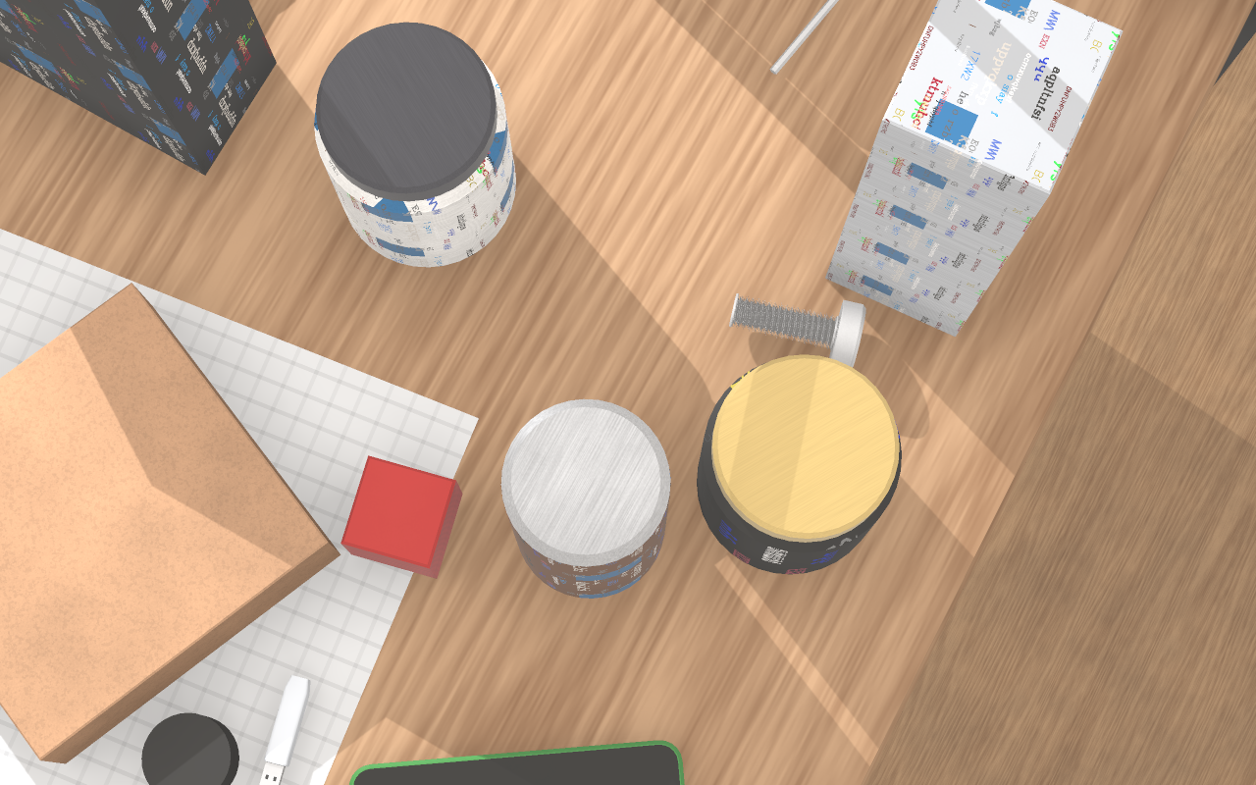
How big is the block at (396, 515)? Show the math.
Real size ~ 4.3 cm
Endpoints: (353, 503), (450, 530)
Size in the image = sqrt((450 - 353)**2 + (530 - 503)**2) = 101 px
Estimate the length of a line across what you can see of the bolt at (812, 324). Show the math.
Real size ~ 5.8 cm
Endpoints: (734, 305), (861, 336)
Size in the image = sqrt((861 - 734)**2 + (336 - 305)**2) = 131 px
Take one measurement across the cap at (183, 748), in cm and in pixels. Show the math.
Real size ~ 4.0 cm
Endpoints: (143, 748), (237, 748)
Size in the image = 237 - 143 = 94 px
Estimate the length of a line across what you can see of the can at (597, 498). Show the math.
Real size ~ 6.4 cm
Endpoints: (502, 498), (668, 498)
Size in the image = 668 - 502 = 166 px
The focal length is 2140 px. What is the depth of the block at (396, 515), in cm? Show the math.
Depth = focal length * real size / size in the image = 2140 * 4.3 / 101 = 91.1 cm
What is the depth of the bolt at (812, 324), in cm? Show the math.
Depth = focal length * real size / size in the image = 2140 * 5.8 / 131 = 94.7 cm
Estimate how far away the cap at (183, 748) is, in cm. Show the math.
Depth = focal length * real size / size in the image = 2140 * 4.0 / 94 = 91.1 cm
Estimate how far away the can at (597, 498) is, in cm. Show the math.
Depth = focal length * real size / size in the image = 2140 * 6.4 / 166 = 82.5 cm
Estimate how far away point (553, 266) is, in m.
0.97
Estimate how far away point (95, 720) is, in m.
0.89
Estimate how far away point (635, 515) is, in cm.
82.5
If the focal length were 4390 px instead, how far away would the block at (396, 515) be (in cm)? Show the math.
Depth = focal length * real size / size in the image = 4390 * 4.3 / 101 = 186.9 cm
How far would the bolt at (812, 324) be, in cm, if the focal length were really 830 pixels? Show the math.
Depth = focal length * real size / size in the image = 830 * 5.8 / 131 = 36.7 cm
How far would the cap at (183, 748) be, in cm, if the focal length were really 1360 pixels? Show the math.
Depth = focal length * real size / size in the image = 1360 * 4.0 / 94 = 57.9 cm
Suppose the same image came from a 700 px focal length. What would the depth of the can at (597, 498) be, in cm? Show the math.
Depth = focal length * real size / size in the image = 700 * 6.4 / 166 = 27.0 cm
